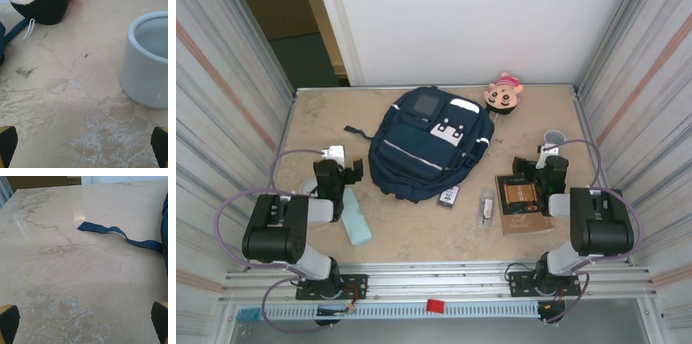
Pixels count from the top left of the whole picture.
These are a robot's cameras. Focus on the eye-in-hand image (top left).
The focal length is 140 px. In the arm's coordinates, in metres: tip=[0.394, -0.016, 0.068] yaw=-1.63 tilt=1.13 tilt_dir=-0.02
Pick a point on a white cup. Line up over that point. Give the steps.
White cup: pixel (162, 59)
Where the gripper would land: (89, 150)
Gap right in the picture ≈ 0.059 m
Gap up in the picture ≈ 0.045 m
Picture right, in the arm's axes = (cos(yaw), sin(yaw)) = (cos(-1.63), sin(-1.63)) = (-0.059, -0.998)
Picture up, in the arm's axes = (-sin(yaw), cos(yaw)) = (0.998, -0.059)
Move = gap right × picture right + gap up × picture up = 0.059 × (-0.059, -0.998) + 0.045 × (0.998, -0.059) = (0.041, -0.062) m
Target = tip + move = (0.394, -0.016) + (0.041, -0.062) = (0.435, -0.078) m
Distance to move = √(0.041² + (-0.062)²) = 0.074 m
Lined up already (within 0.02 m)? 0.074 ≥ 0.02, so no
